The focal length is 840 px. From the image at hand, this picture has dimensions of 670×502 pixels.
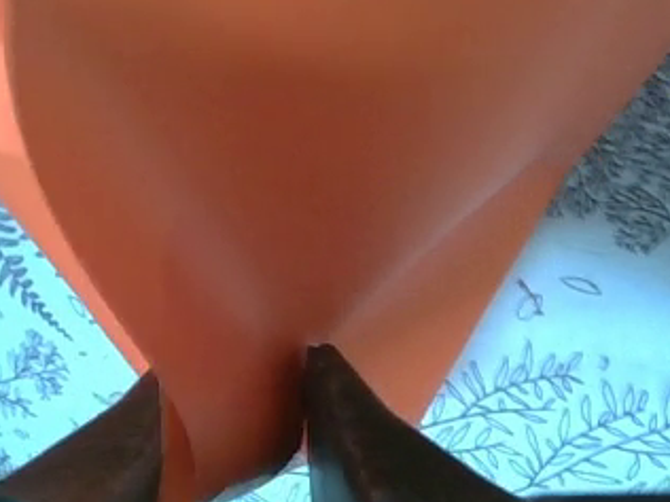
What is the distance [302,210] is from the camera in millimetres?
143

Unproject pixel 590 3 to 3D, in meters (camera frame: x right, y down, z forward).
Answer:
(0.045, -0.044, 0.151)

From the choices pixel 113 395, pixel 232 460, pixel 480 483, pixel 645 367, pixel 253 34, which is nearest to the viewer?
pixel 480 483

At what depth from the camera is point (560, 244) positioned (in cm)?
17.5

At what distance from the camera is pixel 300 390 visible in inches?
5.52

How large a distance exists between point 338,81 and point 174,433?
0.08 m

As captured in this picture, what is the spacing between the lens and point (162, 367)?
11.8 cm

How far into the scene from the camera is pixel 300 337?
141 millimetres

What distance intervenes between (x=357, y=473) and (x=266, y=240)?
2.29 inches

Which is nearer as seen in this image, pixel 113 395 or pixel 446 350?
pixel 446 350

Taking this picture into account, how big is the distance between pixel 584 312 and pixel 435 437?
49 mm

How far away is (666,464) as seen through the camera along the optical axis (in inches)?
6.98

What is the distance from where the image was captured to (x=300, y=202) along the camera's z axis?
14.3cm

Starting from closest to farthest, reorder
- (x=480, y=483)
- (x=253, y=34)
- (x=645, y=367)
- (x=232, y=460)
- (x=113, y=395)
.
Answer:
(x=480, y=483)
(x=232, y=460)
(x=253, y=34)
(x=645, y=367)
(x=113, y=395)

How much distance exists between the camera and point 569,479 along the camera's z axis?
0.19 metres

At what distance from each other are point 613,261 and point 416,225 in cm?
4.4

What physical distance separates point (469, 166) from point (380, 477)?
0.08 meters

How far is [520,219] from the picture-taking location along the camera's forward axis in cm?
17.4

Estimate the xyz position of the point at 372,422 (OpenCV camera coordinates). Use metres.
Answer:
(0.004, 0.021, 0.104)

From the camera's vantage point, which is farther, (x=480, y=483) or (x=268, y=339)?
(x=268, y=339)

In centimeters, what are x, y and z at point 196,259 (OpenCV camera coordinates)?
(-2.1, 0.1, 12.7)

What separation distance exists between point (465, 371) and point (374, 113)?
70mm

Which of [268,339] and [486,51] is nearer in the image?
[268,339]
